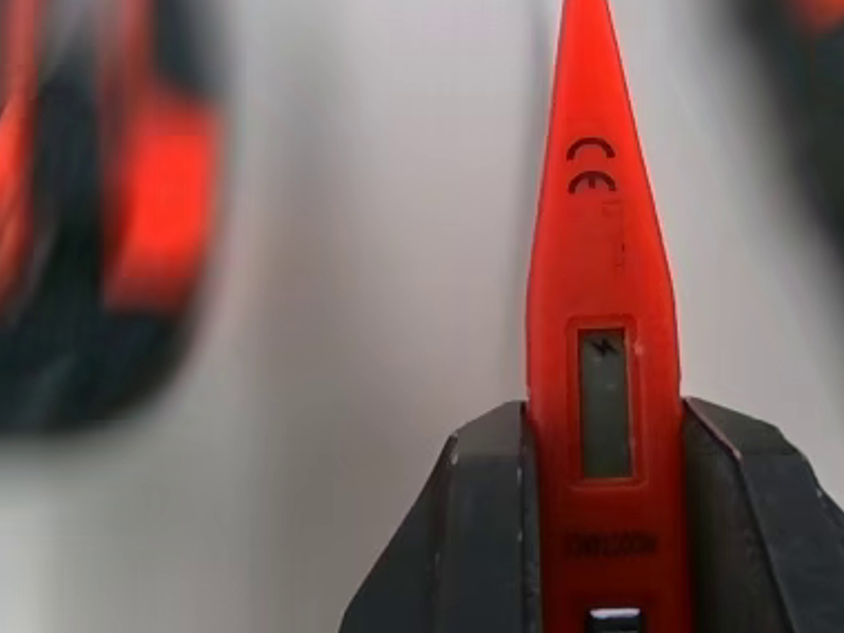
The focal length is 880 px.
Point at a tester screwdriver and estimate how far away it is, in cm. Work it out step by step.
Location: (603, 409)
Endpoints: (530, 380), (679, 374)
Size in pixels = sqrt((679 - 530)**2 + (380 - 374)**2) = 149 px
Actual size ~ 1.5 cm
Distance from the camera = focal length * actual size / size in pixels = 880 * 1.5 / 149 = 8.9 cm
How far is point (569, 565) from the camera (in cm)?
8.4
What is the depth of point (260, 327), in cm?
12.6
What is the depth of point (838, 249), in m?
0.140
